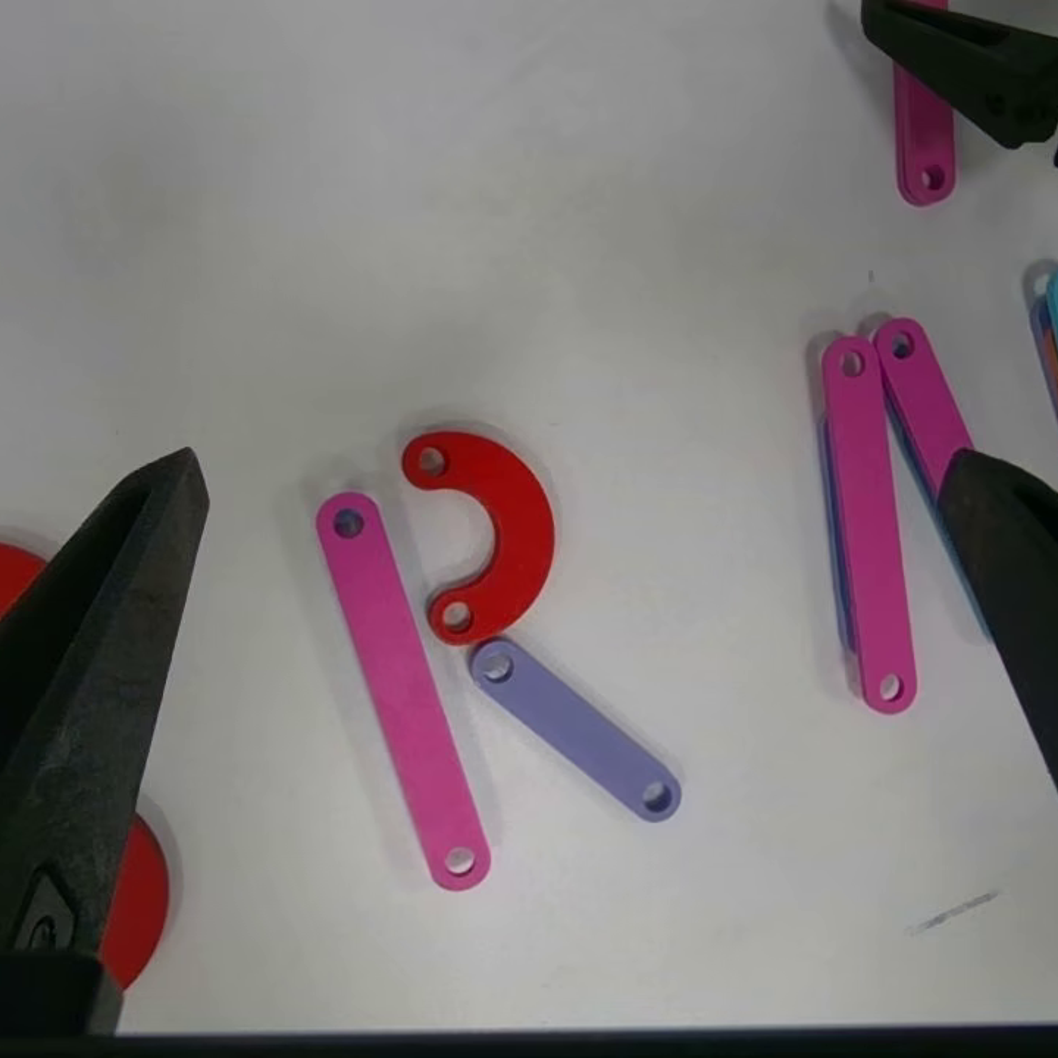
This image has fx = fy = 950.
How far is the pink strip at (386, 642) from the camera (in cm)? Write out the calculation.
Physical size ≈ 13.0 cm
Edge pixels: (339, 496), (467, 888)
Size in pixels = √((467 − 339)² + (888 − 496)²) = 412 px
Depth = focal length × physical size / size in pixels = 950 × 13.0 / 412 = 30.0 cm
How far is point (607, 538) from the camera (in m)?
0.317
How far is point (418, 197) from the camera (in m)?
0.304
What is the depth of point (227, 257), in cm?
29.4
